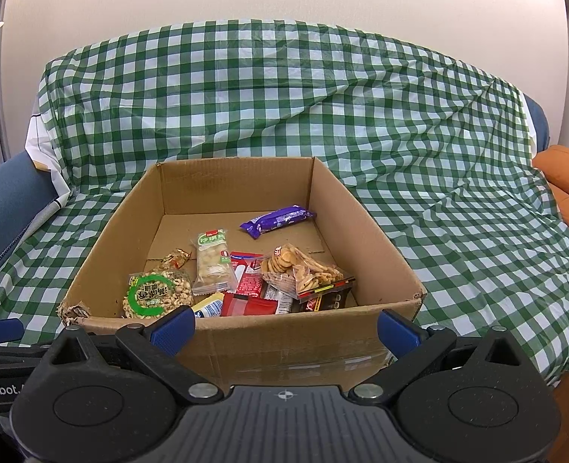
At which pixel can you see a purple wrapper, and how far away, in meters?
[276, 219], 0.444 meters

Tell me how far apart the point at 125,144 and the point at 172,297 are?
0.509 metres

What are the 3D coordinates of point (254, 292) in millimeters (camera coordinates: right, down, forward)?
(-34, 69, 315)

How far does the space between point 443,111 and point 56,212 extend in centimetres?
110.0

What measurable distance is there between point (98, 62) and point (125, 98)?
6.76 inches

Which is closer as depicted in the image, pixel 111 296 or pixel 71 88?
pixel 111 296

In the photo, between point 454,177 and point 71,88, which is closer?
point 71,88

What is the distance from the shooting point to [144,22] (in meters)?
0.565

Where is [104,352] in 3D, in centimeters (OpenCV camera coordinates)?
(-6.0, 4.0, 7.3)

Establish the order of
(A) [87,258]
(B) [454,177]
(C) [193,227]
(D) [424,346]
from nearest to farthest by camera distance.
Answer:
(D) [424,346]
(A) [87,258]
(C) [193,227]
(B) [454,177]

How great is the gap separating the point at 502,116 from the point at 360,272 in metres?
1.011

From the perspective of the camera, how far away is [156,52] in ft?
1.842

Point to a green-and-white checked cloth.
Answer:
(439, 142)

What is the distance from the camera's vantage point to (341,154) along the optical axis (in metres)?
0.675

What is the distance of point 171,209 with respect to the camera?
0.478 metres

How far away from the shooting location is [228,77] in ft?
2.017

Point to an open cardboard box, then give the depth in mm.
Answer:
[379, 247], 264 mm

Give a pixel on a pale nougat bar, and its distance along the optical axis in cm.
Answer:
(213, 262), 32.0 cm

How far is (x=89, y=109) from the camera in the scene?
533mm

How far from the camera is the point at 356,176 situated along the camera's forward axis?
639mm

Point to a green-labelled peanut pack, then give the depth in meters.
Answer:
[158, 294], 0.275 meters

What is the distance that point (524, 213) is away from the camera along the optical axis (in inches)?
25.16
